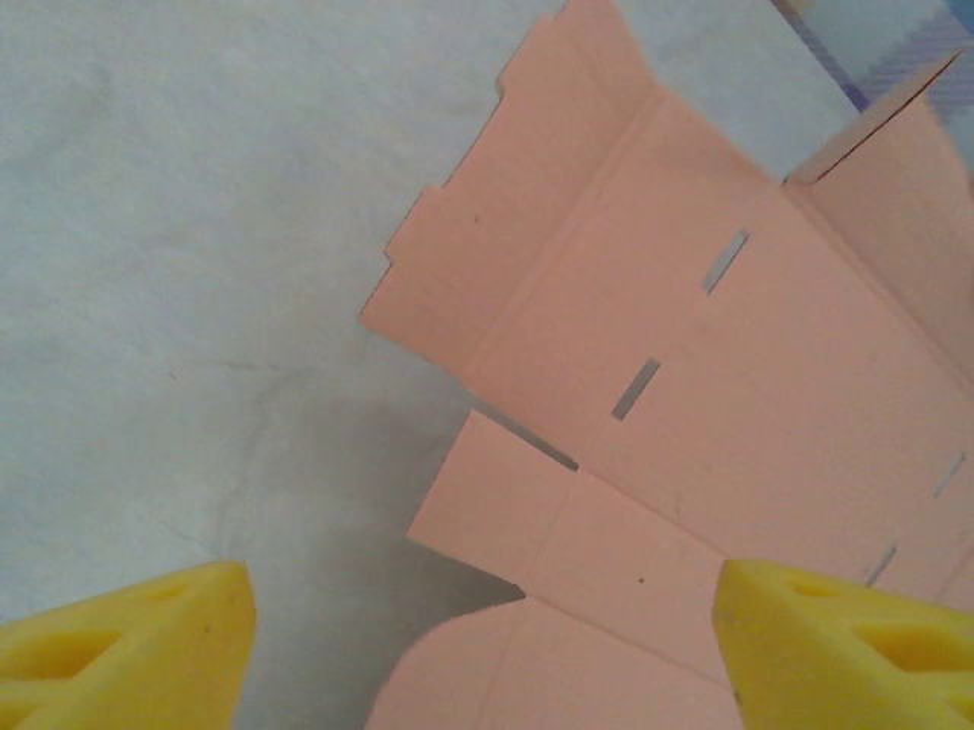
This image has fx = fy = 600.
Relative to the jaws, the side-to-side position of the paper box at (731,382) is 3.0 inches right.
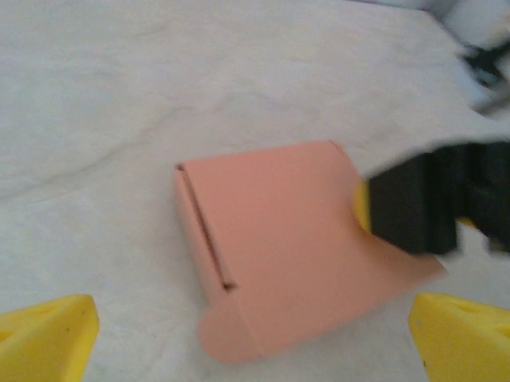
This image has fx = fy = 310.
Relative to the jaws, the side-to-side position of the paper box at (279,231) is 0.7 inches right.
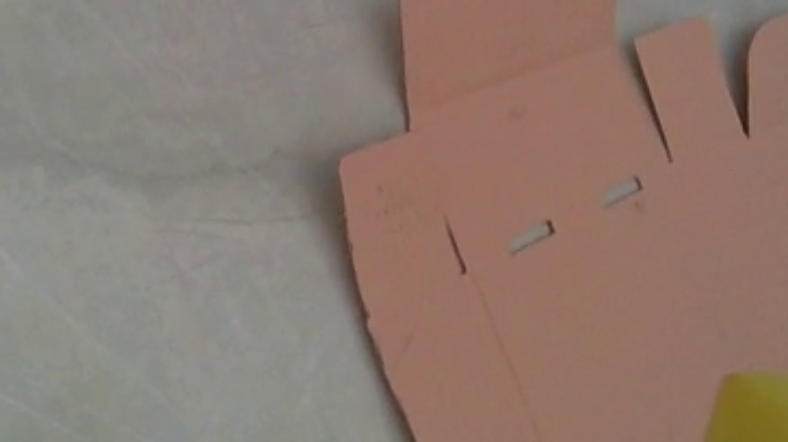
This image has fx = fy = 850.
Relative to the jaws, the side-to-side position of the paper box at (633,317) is 4.5 inches right.
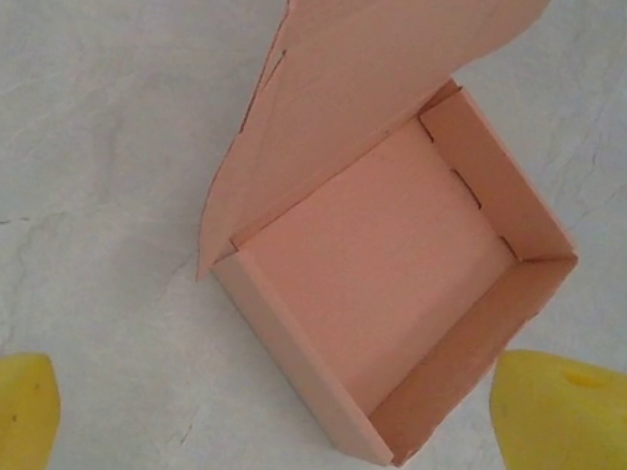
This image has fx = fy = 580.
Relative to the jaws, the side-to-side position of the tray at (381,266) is 2.2 inches right.
